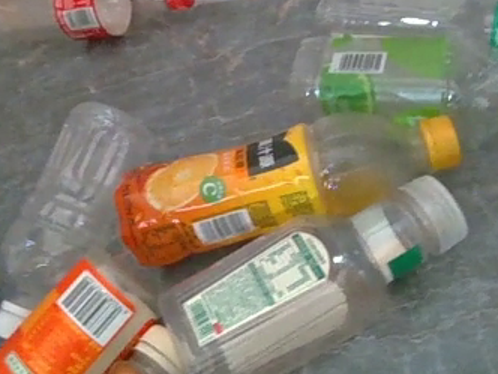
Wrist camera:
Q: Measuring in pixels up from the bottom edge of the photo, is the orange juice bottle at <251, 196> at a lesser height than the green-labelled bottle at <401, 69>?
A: Yes.
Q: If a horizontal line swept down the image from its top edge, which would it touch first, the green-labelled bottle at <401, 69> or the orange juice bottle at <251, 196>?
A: The green-labelled bottle.
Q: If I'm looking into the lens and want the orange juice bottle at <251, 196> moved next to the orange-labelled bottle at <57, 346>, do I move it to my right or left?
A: Right.
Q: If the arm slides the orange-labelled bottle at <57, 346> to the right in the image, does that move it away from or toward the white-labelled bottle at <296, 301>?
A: Toward.
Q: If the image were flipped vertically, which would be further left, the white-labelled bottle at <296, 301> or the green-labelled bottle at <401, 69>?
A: The white-labelled bottle.
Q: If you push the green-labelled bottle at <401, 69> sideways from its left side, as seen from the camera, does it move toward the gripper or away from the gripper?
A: Away from the gripper.
